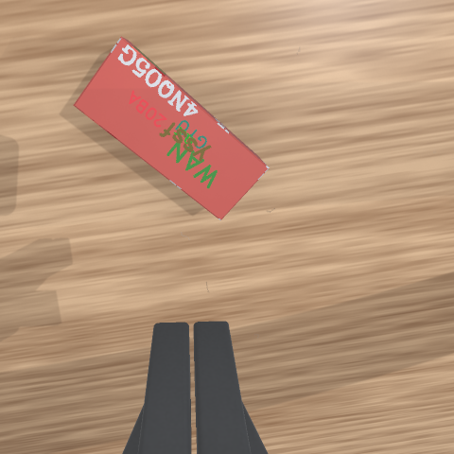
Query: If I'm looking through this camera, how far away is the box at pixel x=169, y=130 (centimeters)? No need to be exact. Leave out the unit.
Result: 20
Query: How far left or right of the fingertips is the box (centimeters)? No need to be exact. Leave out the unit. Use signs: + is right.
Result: -1
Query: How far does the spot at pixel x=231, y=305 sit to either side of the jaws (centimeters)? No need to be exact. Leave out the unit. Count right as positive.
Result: 3
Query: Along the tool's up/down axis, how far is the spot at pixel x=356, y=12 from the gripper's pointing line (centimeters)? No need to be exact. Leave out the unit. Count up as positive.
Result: 10
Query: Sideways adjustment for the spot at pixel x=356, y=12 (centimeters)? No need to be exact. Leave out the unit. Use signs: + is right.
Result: 10
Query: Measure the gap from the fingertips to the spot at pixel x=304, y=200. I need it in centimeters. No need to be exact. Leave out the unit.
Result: 18
